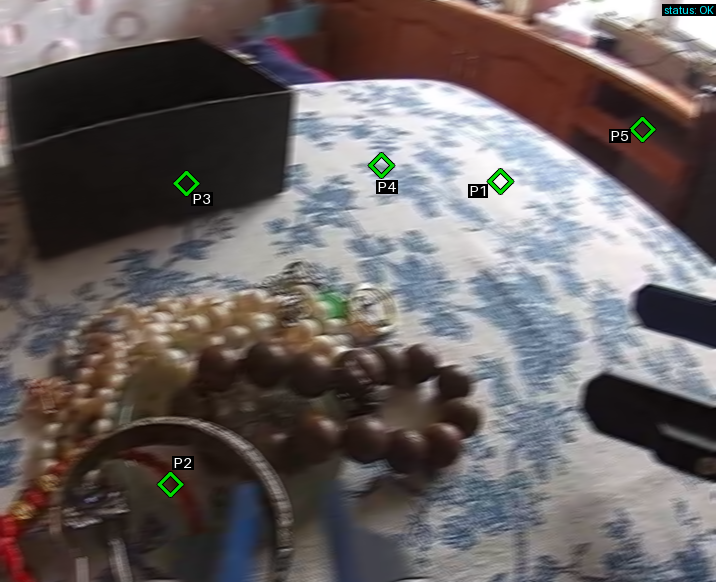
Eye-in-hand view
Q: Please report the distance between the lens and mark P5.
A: 110.2 centimetres
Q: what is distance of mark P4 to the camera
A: 29.9 centimetres
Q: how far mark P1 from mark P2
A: 26.9 centimetres
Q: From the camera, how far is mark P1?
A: 31.4 centimetres
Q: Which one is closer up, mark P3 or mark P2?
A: mark P2
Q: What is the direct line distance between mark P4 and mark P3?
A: 12.6 centimetres
